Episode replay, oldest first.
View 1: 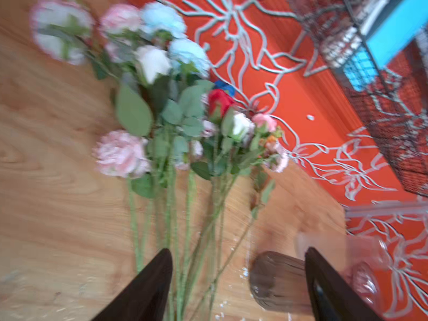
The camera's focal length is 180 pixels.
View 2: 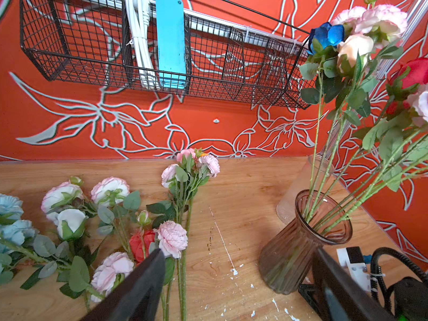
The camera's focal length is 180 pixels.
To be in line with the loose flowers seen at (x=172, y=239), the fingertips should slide 0.124 m to the left.
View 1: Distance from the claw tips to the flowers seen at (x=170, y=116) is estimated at 0.239 m.
